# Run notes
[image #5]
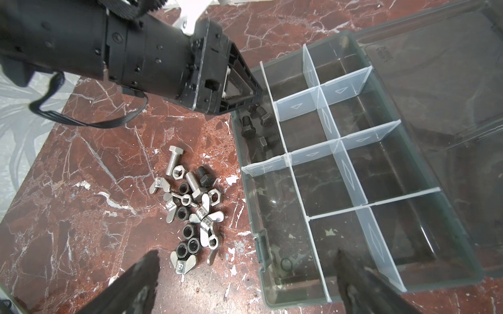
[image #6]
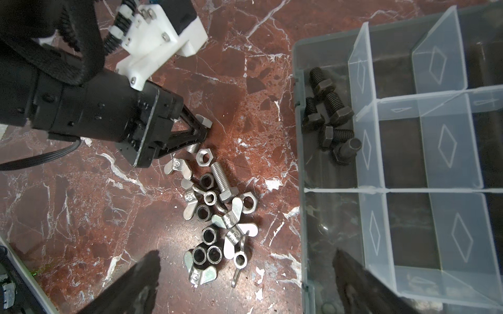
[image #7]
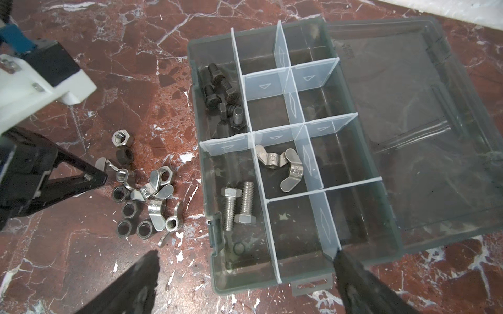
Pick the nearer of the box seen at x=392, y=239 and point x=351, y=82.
the box seen at x=392, y=239
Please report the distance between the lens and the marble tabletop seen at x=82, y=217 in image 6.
295 millimeters
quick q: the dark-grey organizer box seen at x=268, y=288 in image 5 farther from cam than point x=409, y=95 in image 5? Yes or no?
no
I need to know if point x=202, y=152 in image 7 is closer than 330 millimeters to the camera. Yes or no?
yes
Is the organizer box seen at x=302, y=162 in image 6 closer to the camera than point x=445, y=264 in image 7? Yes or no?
yes
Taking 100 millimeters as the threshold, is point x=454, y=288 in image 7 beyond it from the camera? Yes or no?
yes
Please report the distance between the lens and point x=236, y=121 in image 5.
270 millimeters
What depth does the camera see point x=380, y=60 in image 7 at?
288 millimeters
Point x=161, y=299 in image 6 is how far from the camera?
242 millimeters
